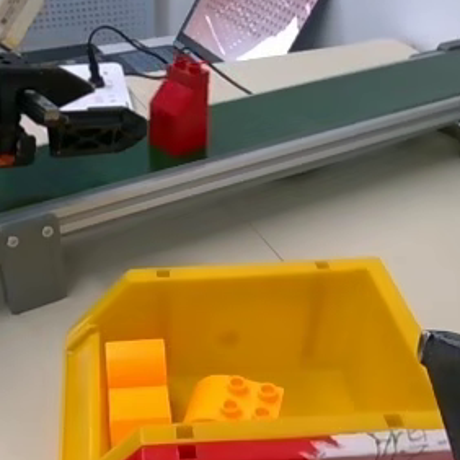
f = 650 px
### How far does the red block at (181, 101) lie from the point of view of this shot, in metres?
0.453 m

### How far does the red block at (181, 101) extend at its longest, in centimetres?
7.0 cm

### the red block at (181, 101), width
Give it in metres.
0.041 m

